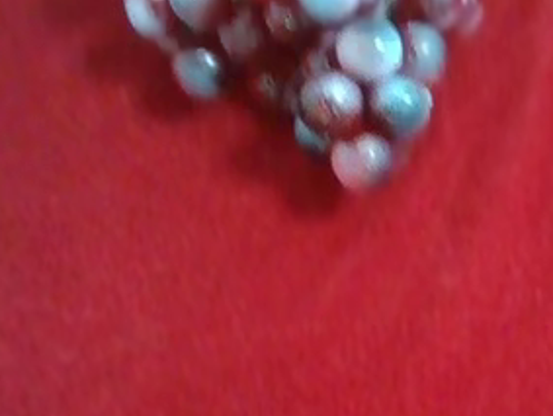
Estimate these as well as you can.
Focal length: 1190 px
Q1. From where this photo was taken, how far away is the surface at (387, 237)?
A. 14 in
B. 21 in
A1. A.

Q2. How far does the surface at (417, 358) lie from the point of view of this shot?
A. 7 in
B. 2 in
C. 14 in
D. 3 in
A2. C.

Q3. What's the z-distance of the surface at (274, 360) from the camera?
A. 14 in
B. 7 in
A3. A.

